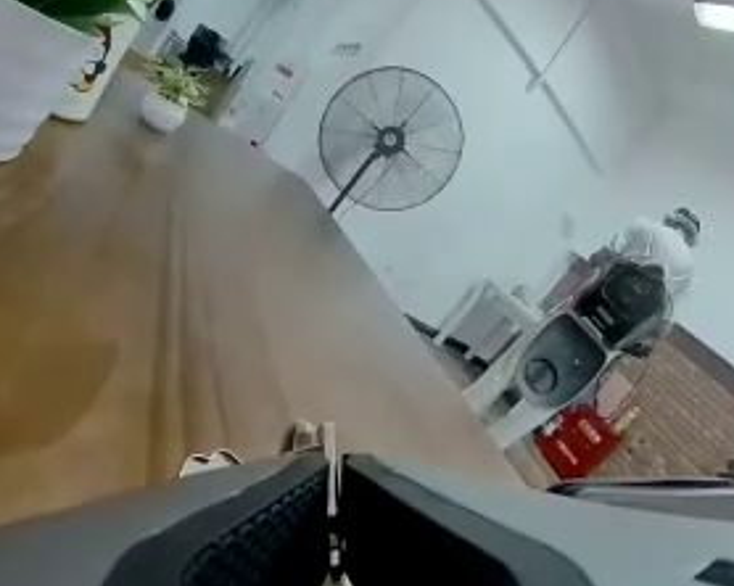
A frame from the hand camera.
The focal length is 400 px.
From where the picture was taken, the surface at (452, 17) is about 2.04 m away.
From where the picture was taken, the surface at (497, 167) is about 2.73 m away.
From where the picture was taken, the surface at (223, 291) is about 0.27 m away.
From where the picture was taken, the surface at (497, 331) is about 3.65 m away.
